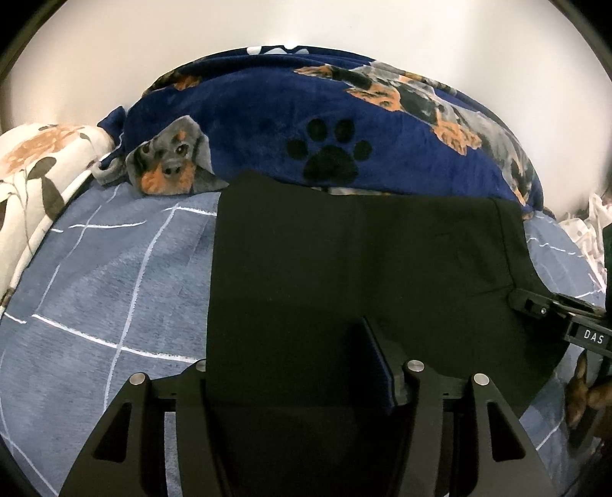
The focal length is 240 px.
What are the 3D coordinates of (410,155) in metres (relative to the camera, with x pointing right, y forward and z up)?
(0.106, 0.205, 0.105)

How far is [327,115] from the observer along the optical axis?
189 millimetres

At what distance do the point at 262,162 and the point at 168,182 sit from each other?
0.327ft

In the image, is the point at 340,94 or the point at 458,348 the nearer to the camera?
the point at 458,348

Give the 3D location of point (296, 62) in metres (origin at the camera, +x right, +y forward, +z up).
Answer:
(-0.011, 0.205, 0.231)

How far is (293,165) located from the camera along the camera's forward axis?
20.4cm

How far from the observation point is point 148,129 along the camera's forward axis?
0.213 meters

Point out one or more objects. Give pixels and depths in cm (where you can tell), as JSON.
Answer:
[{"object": "blue checked bed sheet", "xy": [115, 287], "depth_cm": 12.6}, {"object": "navy blanket", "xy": [325, 134], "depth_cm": 19.4}, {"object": "floral pillow", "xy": [34, 172]}]

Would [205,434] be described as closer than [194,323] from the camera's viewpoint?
Yes

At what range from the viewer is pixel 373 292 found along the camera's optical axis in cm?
13.4

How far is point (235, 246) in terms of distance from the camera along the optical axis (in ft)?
0.402

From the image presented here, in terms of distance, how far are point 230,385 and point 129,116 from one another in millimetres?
385

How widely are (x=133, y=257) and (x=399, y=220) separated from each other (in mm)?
205

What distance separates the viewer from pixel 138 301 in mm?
125

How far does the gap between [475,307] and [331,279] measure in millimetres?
113

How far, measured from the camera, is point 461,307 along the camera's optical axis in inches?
5.37

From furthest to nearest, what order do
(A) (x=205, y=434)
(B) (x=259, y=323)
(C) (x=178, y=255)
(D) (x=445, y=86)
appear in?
(D) (x=445, y=86) → (C) (x=178, y=255) → (B) (x=259, y=323) → (A) (x=205, y=434)

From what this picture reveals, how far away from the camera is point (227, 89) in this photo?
18.7 cm
